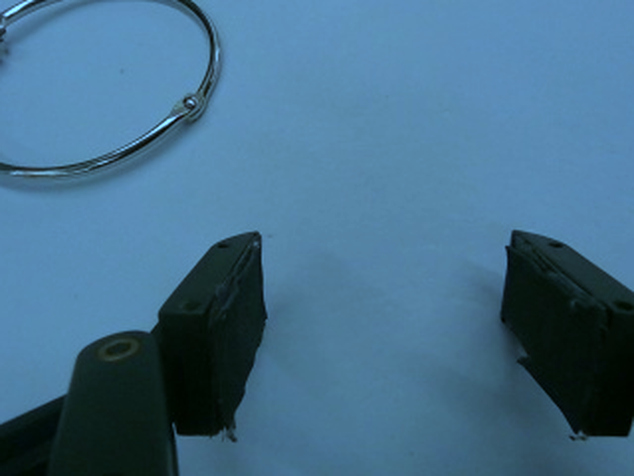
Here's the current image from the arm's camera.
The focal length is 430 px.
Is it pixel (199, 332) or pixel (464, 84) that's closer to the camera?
pixel (199, 332)

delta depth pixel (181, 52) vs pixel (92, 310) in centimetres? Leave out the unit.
3.8

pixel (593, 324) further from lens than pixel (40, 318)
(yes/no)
no

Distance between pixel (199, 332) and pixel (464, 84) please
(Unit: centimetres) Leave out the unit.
11.8

